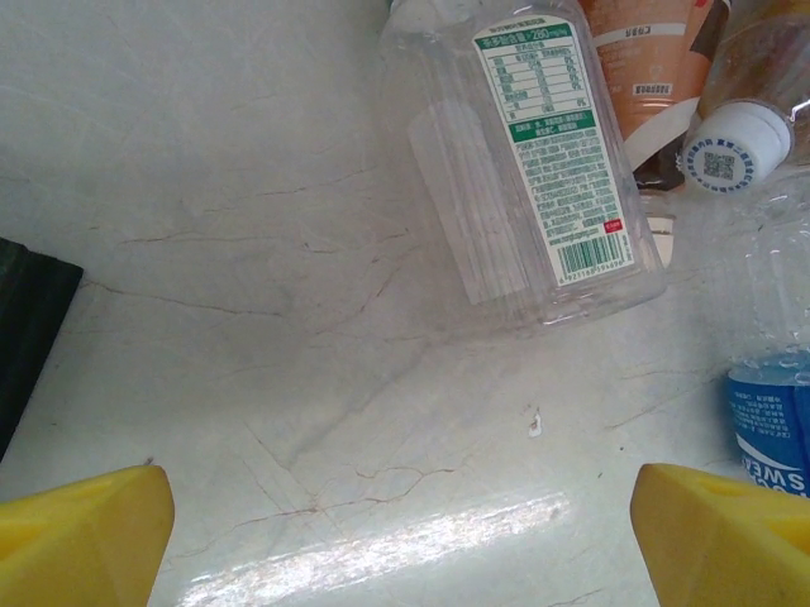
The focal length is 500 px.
If you faced the camera, which of your ears, right or left, would be farther from the blue bottle @ (773, 424)?
right

To push the board @ (25, 316) aside, should the gripper travel along the left or right part of the frame?
left

